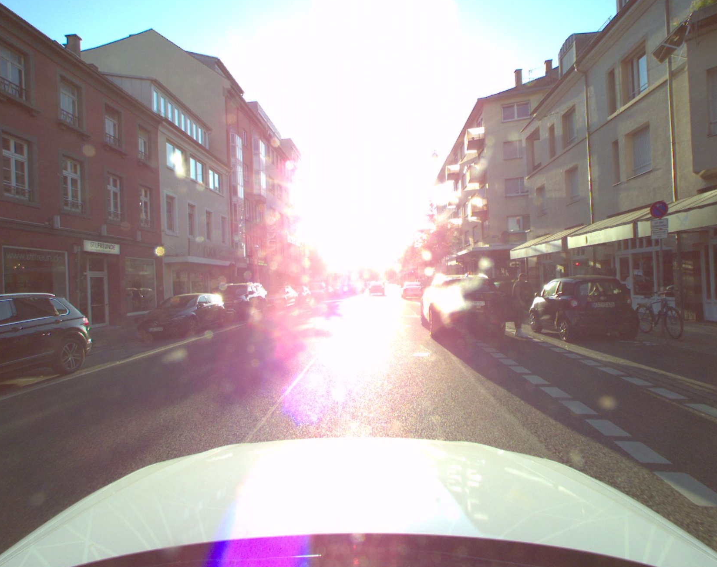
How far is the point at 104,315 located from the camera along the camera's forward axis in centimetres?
1706

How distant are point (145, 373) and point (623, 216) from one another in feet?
55.0

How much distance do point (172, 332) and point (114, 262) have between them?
581 cm

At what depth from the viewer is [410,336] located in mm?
11422

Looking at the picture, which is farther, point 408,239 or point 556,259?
point 408,239

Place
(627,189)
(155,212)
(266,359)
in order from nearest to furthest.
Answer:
(266,359)
(627,189)
(155,212)

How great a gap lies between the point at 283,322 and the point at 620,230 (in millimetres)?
12299

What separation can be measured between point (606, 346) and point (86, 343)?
36.3ft

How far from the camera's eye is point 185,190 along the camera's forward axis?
915 inches

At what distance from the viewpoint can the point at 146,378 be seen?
735cm

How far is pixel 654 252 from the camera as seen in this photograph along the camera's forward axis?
14.8 meters

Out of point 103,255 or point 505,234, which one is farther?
point 505,234

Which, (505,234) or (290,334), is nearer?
(290,334)

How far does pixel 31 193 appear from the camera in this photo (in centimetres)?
1301

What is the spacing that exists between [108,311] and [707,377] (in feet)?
61.9

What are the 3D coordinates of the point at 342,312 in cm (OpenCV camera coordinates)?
(-84, 139, 2101)

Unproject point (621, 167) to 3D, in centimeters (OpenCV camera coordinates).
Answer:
(982, -430, 1614)

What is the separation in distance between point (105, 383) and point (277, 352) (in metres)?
3.47

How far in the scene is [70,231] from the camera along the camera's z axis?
47.1 feet

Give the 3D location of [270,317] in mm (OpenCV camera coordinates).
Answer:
(-4406, 1633, 20760)

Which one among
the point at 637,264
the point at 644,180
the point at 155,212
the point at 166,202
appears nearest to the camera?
the point at 644,180

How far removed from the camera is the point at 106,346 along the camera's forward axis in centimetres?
1273

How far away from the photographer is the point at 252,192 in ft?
116
